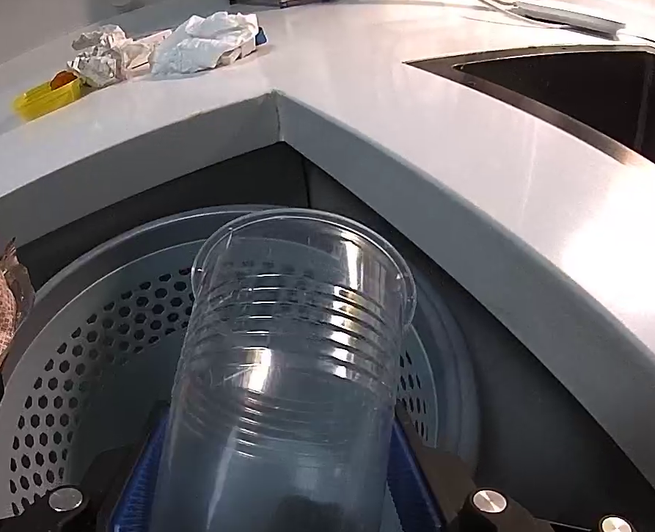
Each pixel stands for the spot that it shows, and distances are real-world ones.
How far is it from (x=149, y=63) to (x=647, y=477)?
17.35 inches

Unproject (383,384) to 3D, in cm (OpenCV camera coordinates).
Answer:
(1.4, 2.9, 10.8)

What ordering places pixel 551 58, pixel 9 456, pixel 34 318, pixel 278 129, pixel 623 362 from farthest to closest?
pixel 551 58, pixel 278 129, pixel 34 318, pixel 9 456, pixel 623 362

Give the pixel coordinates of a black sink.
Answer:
(641, 101)

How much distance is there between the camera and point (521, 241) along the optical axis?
5.45 inches

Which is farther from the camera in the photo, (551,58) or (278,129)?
(551,58)

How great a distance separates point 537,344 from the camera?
14.5cm

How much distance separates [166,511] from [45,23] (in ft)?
2.676

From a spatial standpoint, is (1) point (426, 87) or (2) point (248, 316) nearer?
(2) point (248, 316)

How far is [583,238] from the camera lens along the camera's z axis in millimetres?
137

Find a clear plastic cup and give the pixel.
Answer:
(282,395)

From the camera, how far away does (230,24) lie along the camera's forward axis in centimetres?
32.5

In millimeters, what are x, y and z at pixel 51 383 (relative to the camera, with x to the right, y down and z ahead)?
(-180, 75, 249)

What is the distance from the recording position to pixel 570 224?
14.3cm

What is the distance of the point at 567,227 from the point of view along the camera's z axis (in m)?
0.141

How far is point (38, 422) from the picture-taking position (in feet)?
0.764

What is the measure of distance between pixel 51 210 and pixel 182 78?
15.6cm

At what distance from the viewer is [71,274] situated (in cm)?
25.3

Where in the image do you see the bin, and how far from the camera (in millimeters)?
[53,365], 251 millimeters

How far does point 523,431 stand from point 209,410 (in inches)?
5.70
